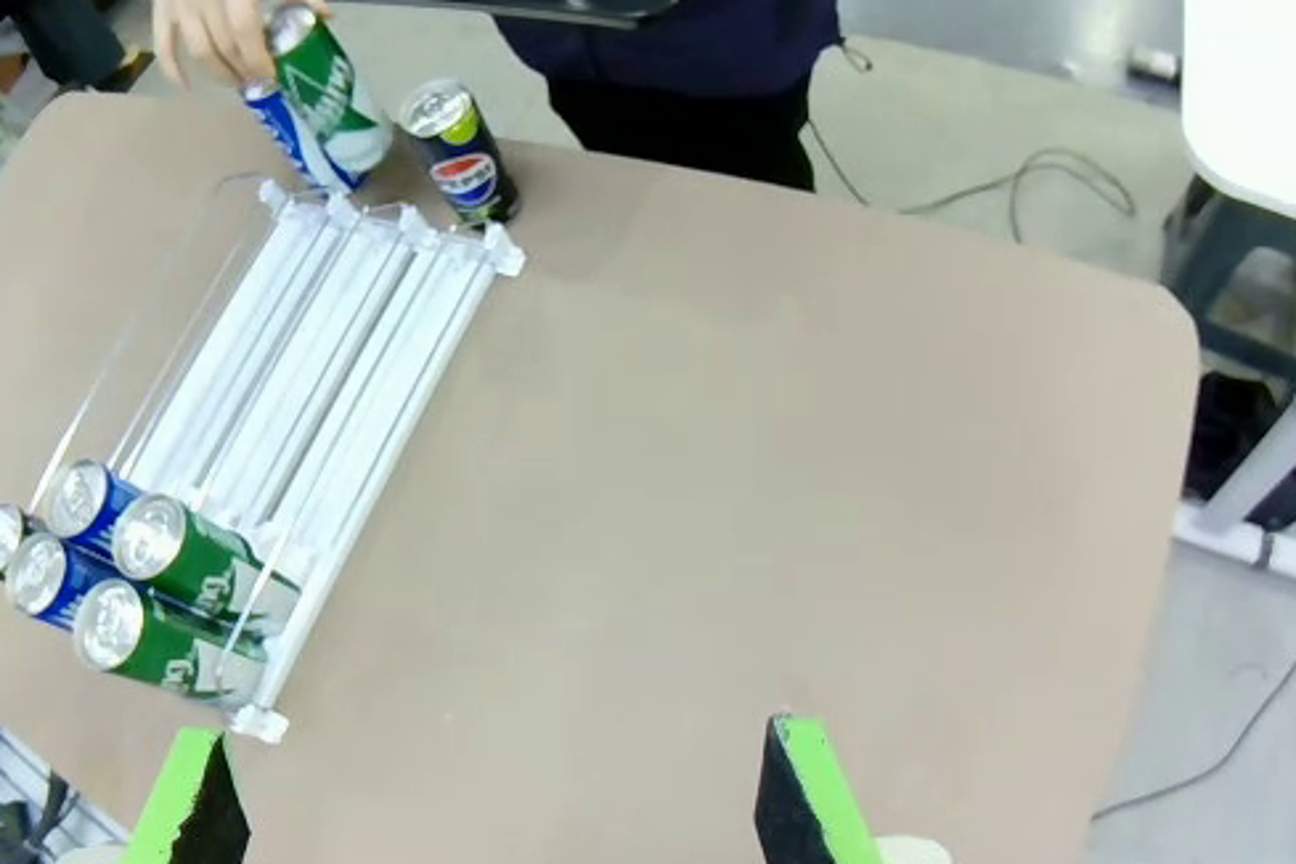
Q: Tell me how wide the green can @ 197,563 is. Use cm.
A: 4.8 cm
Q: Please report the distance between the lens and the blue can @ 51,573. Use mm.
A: 529 mm
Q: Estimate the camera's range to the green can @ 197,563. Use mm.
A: 522 mm
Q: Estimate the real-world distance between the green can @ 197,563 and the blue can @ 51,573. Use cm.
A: 9.9 cm
